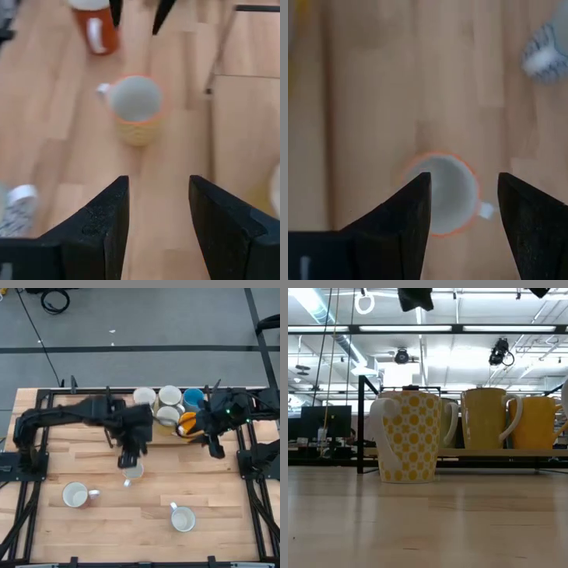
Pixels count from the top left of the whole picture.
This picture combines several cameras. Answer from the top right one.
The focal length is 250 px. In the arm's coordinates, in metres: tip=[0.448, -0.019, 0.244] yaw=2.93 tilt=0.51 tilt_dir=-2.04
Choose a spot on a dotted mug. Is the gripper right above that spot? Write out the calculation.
Dotted mug: at (440, 194)
Where the gripper would land: (428, 182)
Gap right in the picture: about 0.010 m
Gap up in the picture: about -0.013 m
Picture right, in the arm's axes = (cos(yaw), sin(yaw)) = (cos(2.93), sin(2.93)) = (-0.978, 0.210)
Picture up, in the arm's axes = (-sin(yaw), cos(yaw)) = (-0.210, -0.978)
Move = gap right * picture right + gap up * picture up = 0.010 * (-0.978, 0.210) + (-0.013) * (-0.210, -0.978) = (-0.007, 0.015) m
Target = tip + move = (0.448, -0.019) + (-0.007, 0.015) = (0.441, -0.004) m
Distance to move = sqrt((-0.007)^2 + 0.015^2) = 0.017 m
Lined up (within 0.02 m)? 0.017 < 0.02, so yes
